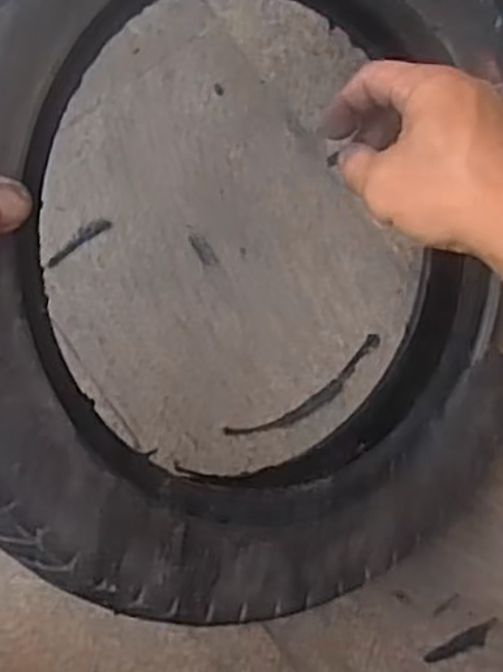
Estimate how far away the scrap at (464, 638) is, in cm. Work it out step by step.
Edge pixels: (423, 656), (494, 626)
Actual size ≈ 4.8 cm
Apparent size = √((494 - 423)² + (656 - 626)²) = 77 px
Focal length ≈ 870 px
Distance from the camera = focal length × actual size / apparent size = 870 × 4.8 / 77 = 54.2 cm
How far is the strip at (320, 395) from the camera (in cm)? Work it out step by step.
Edge pixels: (224, 435), (380, 335)
Actual size ≈ 11.8 cm
Apparent size = √((380 - 224)² + (435 - 335)²) = 185 px
Distance from the camera = focal length × actual size / apparent size = 870 × 11.8 / 185 = 55.5 cm
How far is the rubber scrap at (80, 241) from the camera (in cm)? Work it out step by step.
Edge pixels: (44, 266), (111, 220)
Actual size ≈ 5.2 cm
Apparent size = √((111 - 44)² + (266 - 220)²) = 81 px
Distance from the camera = focal length × actual size / apparent size = 870 × 5.2 / 81 = 55.9 cm
